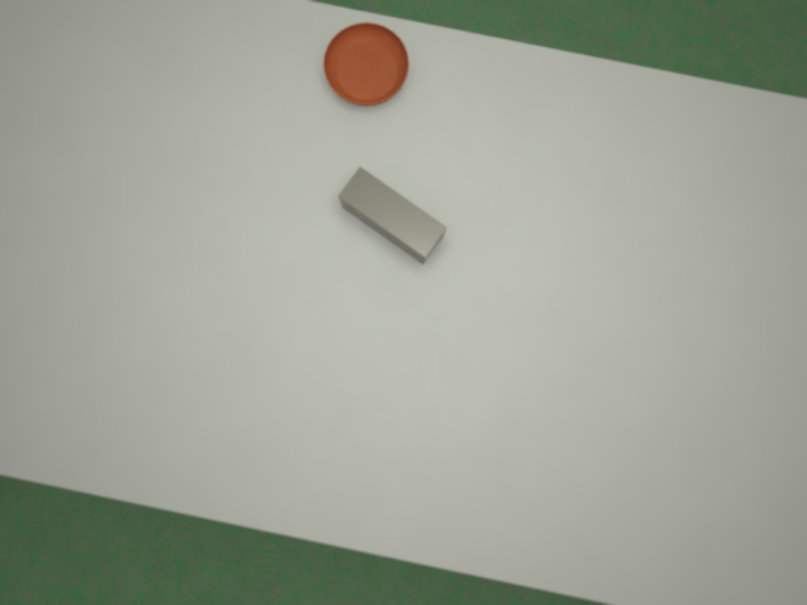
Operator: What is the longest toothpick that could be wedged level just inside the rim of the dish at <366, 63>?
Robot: 0.09 m
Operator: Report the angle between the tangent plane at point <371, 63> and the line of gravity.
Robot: 90 deg
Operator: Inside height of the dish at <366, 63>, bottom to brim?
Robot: 0.02 m
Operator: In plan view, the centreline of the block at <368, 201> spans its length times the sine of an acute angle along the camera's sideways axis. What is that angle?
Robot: 56 deg
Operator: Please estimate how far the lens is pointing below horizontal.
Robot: 84 deg
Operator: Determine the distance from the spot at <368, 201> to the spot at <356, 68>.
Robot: 0.17 m
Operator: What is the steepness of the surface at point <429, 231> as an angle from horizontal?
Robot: 0 deg
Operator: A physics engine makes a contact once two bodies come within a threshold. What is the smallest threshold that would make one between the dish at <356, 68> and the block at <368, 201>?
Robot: 0.08 m
